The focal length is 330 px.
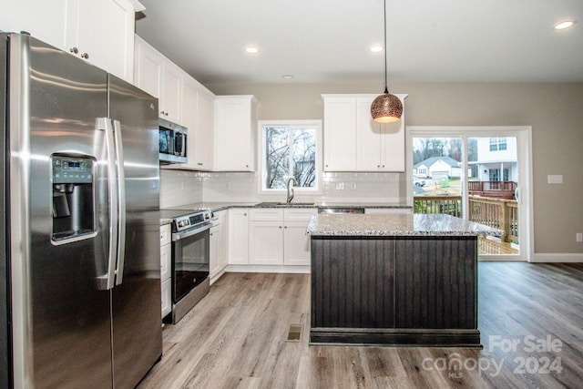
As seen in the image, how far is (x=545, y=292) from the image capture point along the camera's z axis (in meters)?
3.49

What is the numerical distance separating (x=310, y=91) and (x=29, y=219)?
4.26 m

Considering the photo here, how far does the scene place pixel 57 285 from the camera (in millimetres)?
1273

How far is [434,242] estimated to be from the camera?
235cm

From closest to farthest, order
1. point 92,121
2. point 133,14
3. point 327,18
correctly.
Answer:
point 92,121, point 133,14, point 327,18

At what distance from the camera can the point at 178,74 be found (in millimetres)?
3406

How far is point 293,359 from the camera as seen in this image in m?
2.21

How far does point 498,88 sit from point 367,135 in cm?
219

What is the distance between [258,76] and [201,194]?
6.21 feet

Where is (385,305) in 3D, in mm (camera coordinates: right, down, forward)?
(673, 794, 2371)

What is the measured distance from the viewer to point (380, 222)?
254 centimetres

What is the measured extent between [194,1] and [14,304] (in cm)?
255

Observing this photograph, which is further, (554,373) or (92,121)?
(554,373)

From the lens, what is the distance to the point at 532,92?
4898mm

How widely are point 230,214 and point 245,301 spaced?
53.8 inches

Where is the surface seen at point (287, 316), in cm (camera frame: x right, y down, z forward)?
(-4, 107, 292)

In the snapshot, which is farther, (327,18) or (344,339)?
(327,18)

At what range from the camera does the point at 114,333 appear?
163 cm

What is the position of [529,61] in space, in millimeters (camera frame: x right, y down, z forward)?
(2918, -1629, 4066)

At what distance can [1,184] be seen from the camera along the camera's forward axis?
1.12 metres

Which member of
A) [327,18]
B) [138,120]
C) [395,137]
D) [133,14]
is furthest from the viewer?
[395,137]

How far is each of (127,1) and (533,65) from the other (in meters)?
4.60

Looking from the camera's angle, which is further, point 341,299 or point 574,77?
point 574,77
